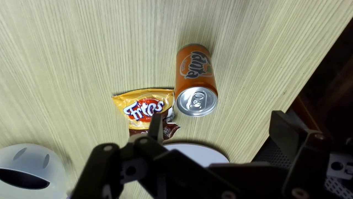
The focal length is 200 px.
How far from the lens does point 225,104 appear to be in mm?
406

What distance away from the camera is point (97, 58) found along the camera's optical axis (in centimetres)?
33.9

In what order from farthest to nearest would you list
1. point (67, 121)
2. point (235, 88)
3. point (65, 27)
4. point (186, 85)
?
point (67, 121)
point (235, 88)
point (65, 27)
point (186, 85)

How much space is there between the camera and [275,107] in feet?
1.34

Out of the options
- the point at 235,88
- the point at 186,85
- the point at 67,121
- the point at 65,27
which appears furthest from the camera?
the point at 67,121

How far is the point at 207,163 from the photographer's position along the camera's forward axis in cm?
53.8

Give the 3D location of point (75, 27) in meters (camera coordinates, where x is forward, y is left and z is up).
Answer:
(0.303, 0.154, 0.108)

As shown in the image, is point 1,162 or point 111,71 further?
point 1,162

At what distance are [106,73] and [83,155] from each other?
0.30 metres

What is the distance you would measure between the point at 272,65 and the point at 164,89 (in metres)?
0.19

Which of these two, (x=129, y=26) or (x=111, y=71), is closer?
(x=129, y=26)

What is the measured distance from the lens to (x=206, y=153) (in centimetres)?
51.2

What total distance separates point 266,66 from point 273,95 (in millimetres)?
72

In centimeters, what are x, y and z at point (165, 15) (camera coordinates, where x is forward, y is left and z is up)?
(28.9, 1.8, 12.0)

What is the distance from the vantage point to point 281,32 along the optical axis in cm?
30.4

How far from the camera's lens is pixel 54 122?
1.505 feet

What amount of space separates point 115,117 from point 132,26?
0.699 feet

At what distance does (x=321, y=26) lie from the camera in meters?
0.30

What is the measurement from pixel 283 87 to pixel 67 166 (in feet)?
2.00

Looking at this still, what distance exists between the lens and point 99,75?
36.3cm

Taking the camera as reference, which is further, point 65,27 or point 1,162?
point 1,162

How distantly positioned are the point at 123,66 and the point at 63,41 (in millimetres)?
97

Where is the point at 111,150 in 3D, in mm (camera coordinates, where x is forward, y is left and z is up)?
(106, 35, -27)
